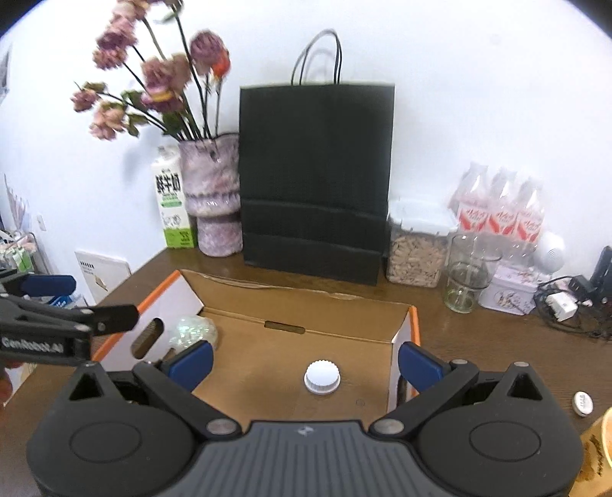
If this photo were flipped left-to-right, on which side would the cereal container at [416, 244] appear, left or right?
A. left
B. right
A.
If the camera can't move and both are equally far away, which of the cereal container at [416, 244] or the white bottle cap at [322, 377] would need a more wide-angle setting to fill the picture?
A. the white bottle cap
B. the cereal container
B.
If claim one is that the white bottle cap at [322, 377] is narrower than the cereal container at [416, 244] and claim two is that the white bottle cap at [322, 377] is wider than the cereal container at [416, 244], which is mistaken, claim two or claim one?
A. claim two
B. claim one
A.
